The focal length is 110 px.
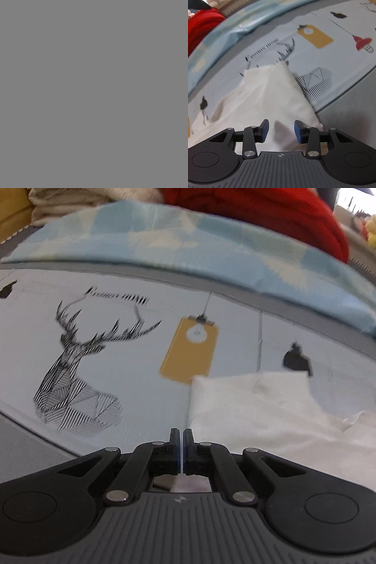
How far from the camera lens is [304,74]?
0.754ft

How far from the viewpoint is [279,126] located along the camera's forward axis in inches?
6.35

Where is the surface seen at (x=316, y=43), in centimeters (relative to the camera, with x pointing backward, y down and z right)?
(-25.2, -13.3, 9.0)

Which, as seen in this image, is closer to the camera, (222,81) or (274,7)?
(222,81)

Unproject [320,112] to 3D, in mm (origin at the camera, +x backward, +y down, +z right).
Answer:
(-188, 34, 71)

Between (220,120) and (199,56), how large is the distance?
1.467ft

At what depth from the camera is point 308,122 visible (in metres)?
0.151

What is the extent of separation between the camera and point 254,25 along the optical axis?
37.2 cm

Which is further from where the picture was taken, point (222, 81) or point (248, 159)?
point (222, 81)

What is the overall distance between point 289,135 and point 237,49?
0.361m

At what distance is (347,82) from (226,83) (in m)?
0.335

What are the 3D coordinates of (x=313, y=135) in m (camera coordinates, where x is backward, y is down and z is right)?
(-0.080, 0.033, 0.026)

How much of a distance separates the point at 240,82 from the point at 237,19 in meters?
0.398

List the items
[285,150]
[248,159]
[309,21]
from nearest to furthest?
[248,159] < [285,150] < [309,21]

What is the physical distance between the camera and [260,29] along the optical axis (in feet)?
1.206

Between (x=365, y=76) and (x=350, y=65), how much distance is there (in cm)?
4.2

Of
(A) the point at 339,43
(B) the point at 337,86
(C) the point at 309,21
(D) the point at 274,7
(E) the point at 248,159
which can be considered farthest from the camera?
(D) the point at 274,7

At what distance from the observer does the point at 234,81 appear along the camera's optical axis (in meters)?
0.300

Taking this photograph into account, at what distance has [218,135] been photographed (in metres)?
0.074

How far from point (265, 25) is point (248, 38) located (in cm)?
8.9

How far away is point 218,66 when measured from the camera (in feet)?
1.226

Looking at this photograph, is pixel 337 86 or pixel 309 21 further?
pixel 309 21

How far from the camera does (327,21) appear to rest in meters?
0.274
